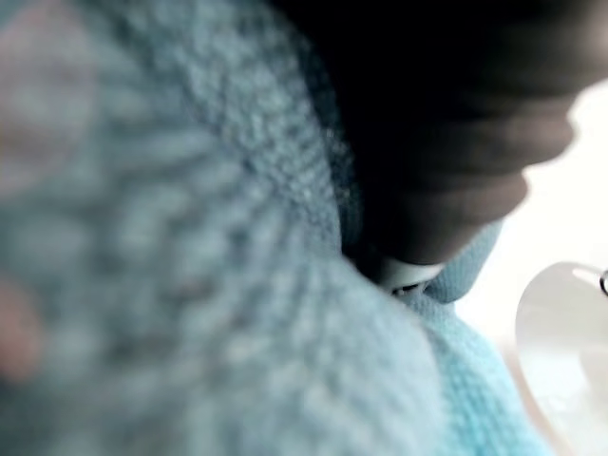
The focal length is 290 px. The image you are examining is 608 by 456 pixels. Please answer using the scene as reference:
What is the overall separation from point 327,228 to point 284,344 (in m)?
0.028

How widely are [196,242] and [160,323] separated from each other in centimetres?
1.3

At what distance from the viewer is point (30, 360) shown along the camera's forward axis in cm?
3.6

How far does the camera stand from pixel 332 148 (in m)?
0.067

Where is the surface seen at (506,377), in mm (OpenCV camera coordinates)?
(53, 39, 79)

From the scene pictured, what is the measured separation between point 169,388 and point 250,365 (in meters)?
0.011

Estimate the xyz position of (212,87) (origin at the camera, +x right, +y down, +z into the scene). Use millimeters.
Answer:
(-18, -26, 51)

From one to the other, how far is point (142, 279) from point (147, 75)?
32mm

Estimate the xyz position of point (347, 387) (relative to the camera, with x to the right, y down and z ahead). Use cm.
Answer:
(0.6, 2.5, 4.7)

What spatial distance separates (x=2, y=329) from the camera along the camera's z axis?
0.115 ft

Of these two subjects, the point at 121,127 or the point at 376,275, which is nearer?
the point at 121,127

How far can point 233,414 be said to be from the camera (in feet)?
0.135

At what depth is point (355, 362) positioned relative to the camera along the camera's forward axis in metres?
0.050

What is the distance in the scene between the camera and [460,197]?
62 millimetres

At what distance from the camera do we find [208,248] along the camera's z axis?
4.8 cm

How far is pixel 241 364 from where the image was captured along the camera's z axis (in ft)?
0.145

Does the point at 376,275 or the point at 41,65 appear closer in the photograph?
the point at 41,65

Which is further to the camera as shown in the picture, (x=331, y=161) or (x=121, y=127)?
(x=331, y=161)

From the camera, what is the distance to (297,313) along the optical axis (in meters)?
0.050

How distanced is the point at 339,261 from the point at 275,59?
42mm
